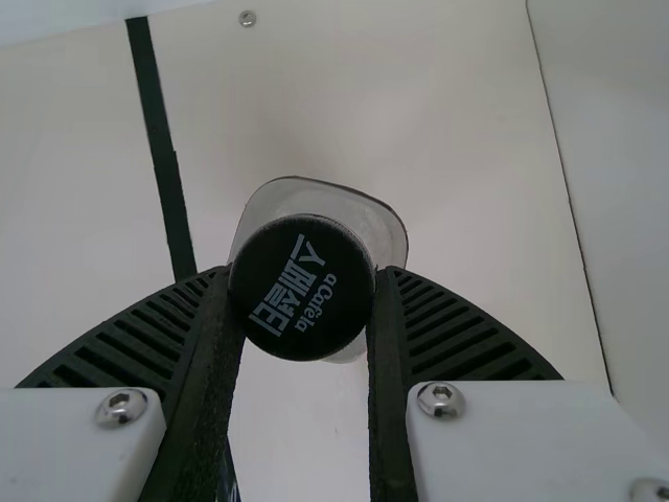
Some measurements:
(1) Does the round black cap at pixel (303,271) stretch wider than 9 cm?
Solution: No
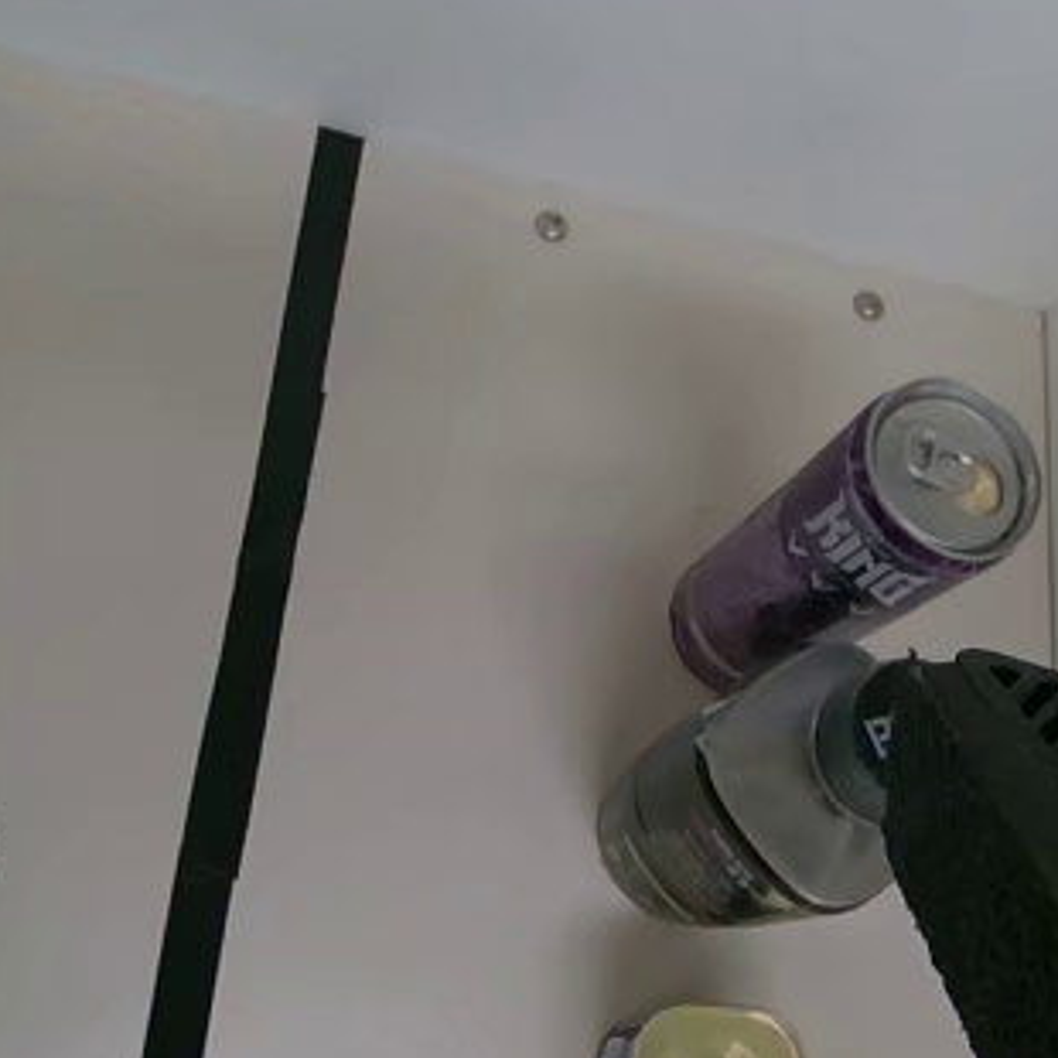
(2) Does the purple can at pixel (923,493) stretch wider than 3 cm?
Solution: Yes
